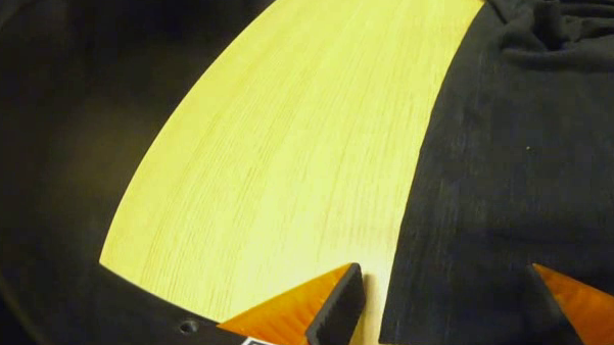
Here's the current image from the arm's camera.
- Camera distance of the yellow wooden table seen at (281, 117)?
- I'd estimate 9 inches.
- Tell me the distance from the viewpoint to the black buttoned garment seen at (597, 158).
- 5 inches.
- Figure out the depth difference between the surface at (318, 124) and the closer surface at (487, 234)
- Roughly 3 inches farther from the camera.
